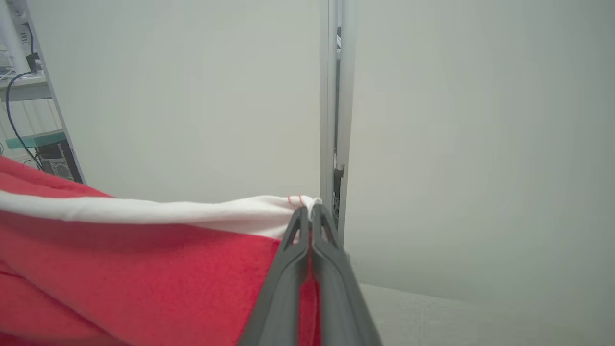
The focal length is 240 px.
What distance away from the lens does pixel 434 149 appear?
50.7cm

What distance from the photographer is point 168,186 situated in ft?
2.666

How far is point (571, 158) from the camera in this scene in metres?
0.424

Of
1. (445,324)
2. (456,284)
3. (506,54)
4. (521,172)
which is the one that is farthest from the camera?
(456,284)

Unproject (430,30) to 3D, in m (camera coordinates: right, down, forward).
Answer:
(0.230, -0.303, 0.433)

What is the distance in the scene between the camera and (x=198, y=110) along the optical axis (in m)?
0.670

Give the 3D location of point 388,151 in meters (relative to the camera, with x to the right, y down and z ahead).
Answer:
(0.186, -0.095, 0.542)

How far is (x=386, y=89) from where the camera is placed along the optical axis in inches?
19.66

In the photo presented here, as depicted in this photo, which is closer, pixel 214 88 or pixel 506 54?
pixel 506 54

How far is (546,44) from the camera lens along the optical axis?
38.1 cm

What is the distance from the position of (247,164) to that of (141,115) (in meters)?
0.343

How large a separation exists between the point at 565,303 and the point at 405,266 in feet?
1.193

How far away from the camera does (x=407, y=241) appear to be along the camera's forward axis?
0.606m

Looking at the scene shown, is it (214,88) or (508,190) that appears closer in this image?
(508,190)

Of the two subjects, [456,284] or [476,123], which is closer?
[476,123]

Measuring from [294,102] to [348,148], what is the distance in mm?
173

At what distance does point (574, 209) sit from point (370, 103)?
1.523 feet

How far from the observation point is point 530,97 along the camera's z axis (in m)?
0.416

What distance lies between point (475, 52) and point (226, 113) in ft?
1.889

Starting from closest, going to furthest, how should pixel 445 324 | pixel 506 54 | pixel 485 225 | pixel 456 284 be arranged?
pixel 445 324 → pixel 506 54 → pixel 485 225 → pixel 456 284

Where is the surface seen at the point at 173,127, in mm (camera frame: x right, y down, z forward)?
(-398, -193, 699)

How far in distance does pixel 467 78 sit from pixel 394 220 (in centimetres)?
33.9

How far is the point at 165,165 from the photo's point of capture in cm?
76.4
